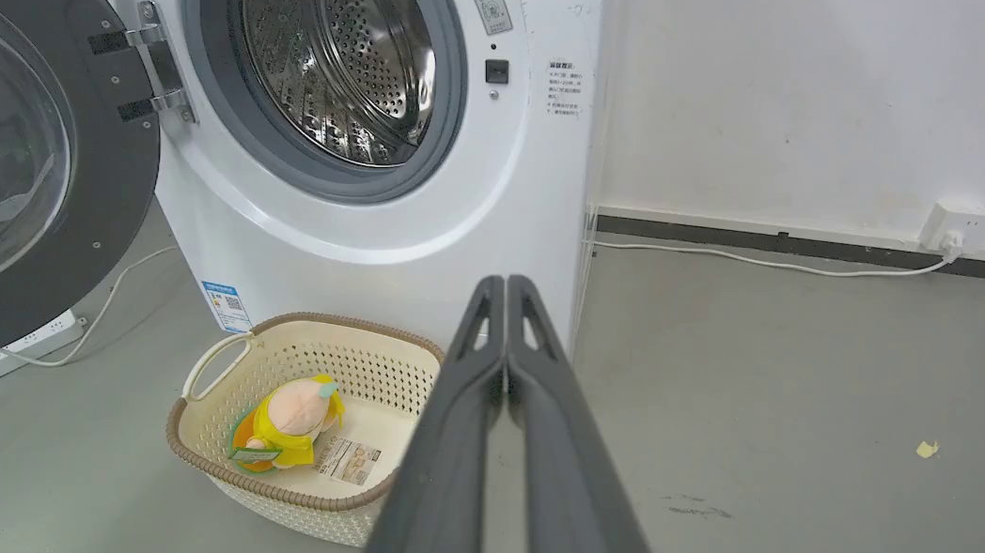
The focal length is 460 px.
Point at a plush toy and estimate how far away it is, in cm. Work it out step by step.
Location: (298, 410)
Opposite edges: (234, 434), (341, 414)
Size in pixels = √((341 − 234)² + (434 − 414)²) = 109 px
True size ≈ 14.1 cm
Distance from the camera = focal length × true size ÷ size in pixels = 460 × 14.1 ÷ 109 = 59.5 cm
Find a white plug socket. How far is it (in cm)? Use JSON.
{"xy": [959, 216], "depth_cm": 83.2}
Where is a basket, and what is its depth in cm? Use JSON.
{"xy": [382, 363], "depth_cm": 65.8}
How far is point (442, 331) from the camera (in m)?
0.644
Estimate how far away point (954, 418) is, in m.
0.654
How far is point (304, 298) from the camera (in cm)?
69.1
